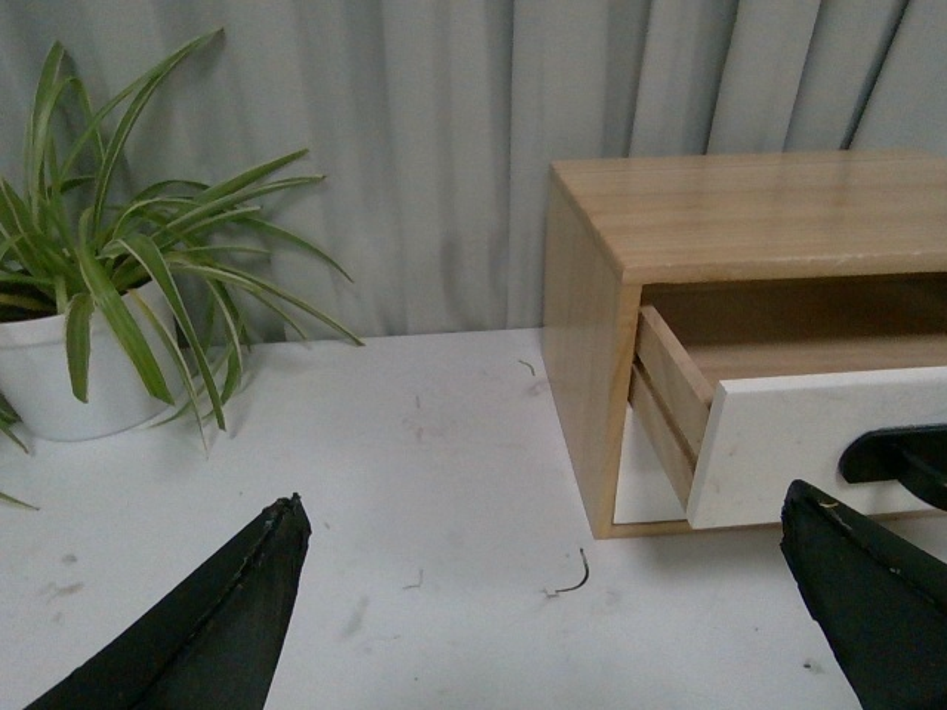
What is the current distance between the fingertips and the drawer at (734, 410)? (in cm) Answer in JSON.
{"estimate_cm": 16.7}
